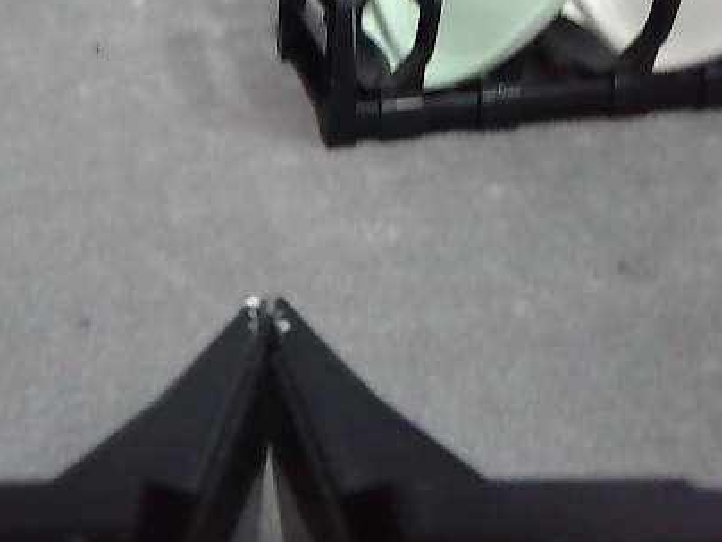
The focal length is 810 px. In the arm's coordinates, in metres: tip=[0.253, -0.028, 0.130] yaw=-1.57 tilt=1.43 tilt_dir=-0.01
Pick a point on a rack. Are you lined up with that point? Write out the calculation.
Rack: at (569, 76)
Spot straight below the gripper: below the picture
Error right in the picture ≈ 0.173 m
Error up in the picture ≈ 0.320 m
Picture right, in the arm's axes = (cos(yaw), sin(yaw)) = (cos(-1.57), sin(-1.57)) = (0.001, -1.000)
Picture up, in the arm's axes = (-sin(yaw), cos(yaw)) = (1.000, 0.001)
Move = error right × picture right + error up × picture up = 0.173 × (0.001, -1.000) + 0.320 × (1.000, 0.001) = (0.320, -0.173) m
Goal = tip + move = (0.253, -0.028) + (0.320, -0.173) = (0.573, -0.201) m
Length of the move = √(0.320² + (-0.173)²) = 0.364 m
Lined up (within 0.02 m)? 0.364 ≥ 0.02, so no
